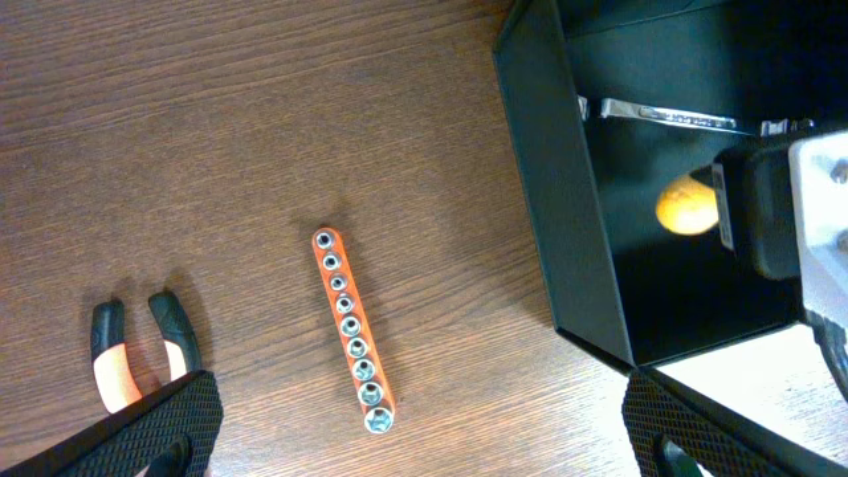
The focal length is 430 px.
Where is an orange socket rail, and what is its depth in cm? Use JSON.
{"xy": [375, 396], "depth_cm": 24.1}
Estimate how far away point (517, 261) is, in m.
0.27
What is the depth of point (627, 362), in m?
0.19
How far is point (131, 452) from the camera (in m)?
0.07
